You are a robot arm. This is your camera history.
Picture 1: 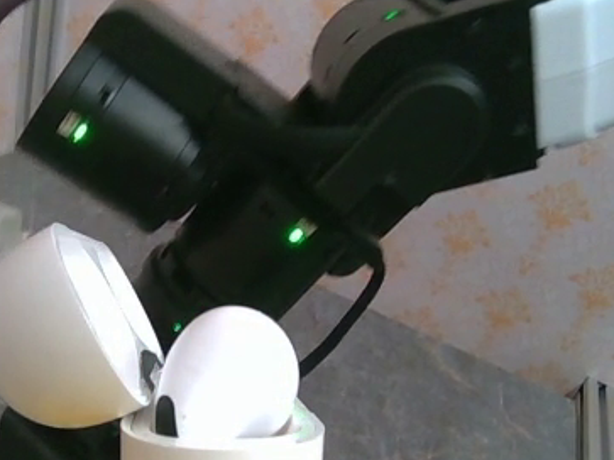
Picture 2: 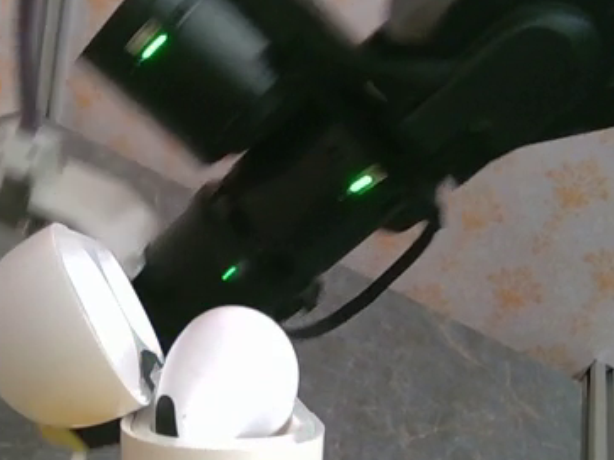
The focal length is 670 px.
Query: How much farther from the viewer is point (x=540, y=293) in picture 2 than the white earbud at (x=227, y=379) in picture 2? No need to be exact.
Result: 26 in
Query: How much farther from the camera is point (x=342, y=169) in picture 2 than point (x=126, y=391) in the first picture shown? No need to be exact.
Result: 7 in
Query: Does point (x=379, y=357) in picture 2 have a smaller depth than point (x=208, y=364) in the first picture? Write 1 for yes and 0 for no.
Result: 0
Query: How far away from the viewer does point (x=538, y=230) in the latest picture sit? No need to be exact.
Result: 28 in
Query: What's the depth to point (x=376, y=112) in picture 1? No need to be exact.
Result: 8 in
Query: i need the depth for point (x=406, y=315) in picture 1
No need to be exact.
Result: 31 in
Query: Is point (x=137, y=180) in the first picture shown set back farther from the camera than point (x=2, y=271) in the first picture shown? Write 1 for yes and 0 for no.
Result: 1
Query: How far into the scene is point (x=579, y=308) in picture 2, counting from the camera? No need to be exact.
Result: 28 in
